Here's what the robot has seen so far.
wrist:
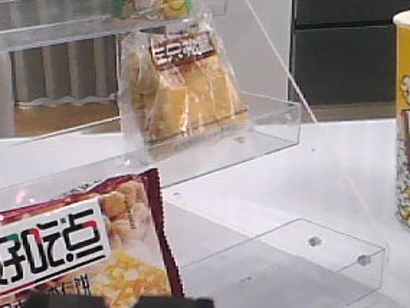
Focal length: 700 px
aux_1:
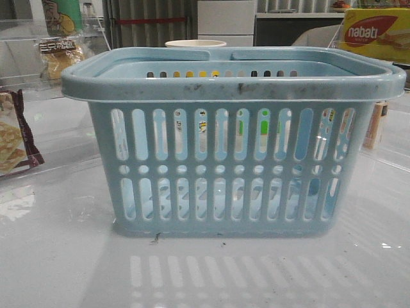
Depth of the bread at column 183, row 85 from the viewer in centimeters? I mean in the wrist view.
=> About 49.7 centimeters
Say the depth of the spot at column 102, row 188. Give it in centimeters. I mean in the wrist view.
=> About 39.4 centimeters
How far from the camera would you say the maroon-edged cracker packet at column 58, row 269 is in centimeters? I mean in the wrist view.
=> About 36.3 centimeters
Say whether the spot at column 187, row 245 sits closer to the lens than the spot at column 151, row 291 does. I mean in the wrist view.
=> No
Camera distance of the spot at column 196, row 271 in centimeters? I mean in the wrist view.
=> About 57.0 centimeters
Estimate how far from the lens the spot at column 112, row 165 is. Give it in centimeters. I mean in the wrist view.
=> About 43.5 centimeters
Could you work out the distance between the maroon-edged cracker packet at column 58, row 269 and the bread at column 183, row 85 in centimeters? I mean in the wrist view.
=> About 18.3 centimeters
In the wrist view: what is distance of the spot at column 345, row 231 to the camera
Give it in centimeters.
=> About 64.6 centimeters
